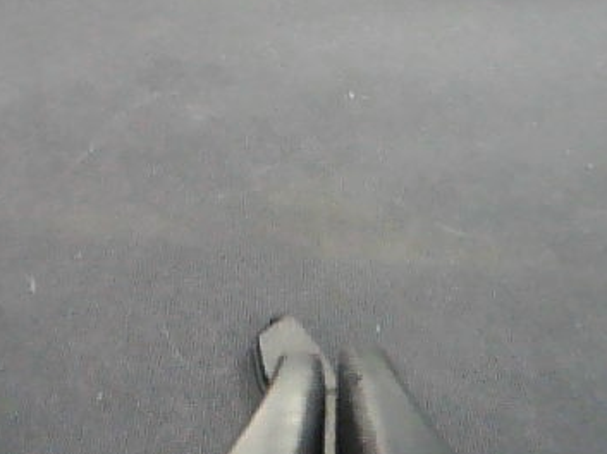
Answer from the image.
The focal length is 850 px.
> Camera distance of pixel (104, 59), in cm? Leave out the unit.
61.0
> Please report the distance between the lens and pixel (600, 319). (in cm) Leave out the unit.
48.8
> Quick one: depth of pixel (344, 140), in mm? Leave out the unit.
580
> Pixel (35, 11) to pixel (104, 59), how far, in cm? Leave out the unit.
8.3
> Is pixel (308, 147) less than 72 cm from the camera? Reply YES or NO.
YES
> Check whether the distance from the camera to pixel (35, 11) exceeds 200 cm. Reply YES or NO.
NO
